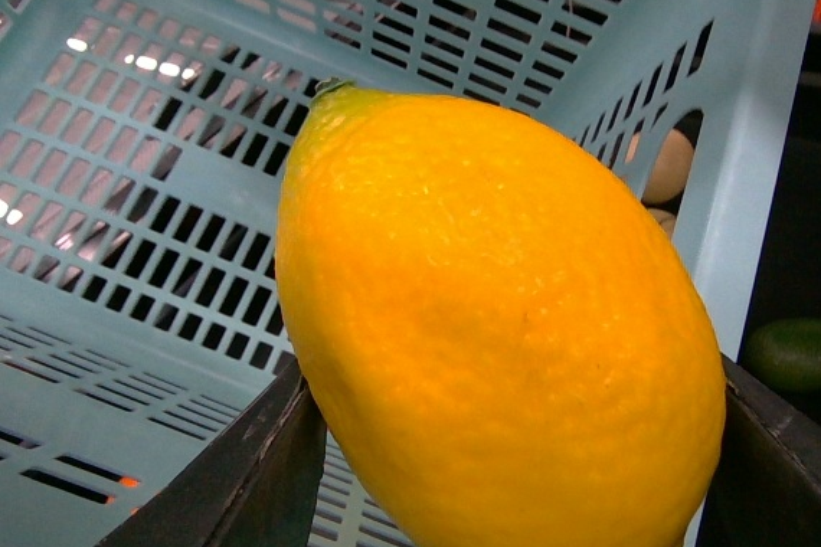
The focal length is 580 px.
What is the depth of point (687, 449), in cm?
7.0
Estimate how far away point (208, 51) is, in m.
0.34
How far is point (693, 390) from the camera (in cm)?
7.2
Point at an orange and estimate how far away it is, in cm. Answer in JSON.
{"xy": [497, 323], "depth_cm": 6.5}
